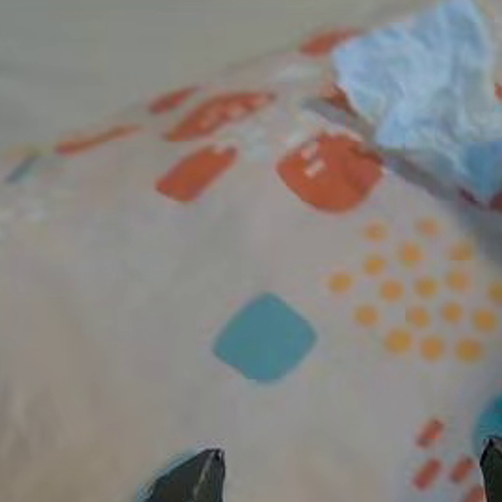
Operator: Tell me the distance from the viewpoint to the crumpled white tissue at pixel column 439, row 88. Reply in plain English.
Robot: The crumpled white tissue at pixel column 439, row 88 sits 24 centimeters from the camera.
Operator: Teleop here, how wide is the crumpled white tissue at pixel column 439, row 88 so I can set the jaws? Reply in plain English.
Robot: From the image, the width of the crumpled white tissue at pixel column 439, row 88 is estimated at 4 centimeters.
